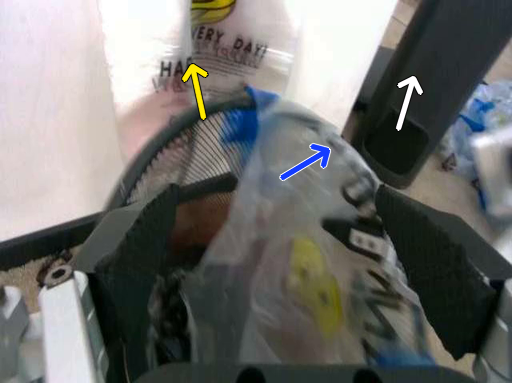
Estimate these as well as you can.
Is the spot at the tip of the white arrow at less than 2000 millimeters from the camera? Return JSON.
{"result": true}

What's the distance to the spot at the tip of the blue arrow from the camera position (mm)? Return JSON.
{"result_mm": 214}

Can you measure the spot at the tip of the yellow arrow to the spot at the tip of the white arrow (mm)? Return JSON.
{"result_mm": 632}

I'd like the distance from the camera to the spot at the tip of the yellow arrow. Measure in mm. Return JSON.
{"result_mm": 332}

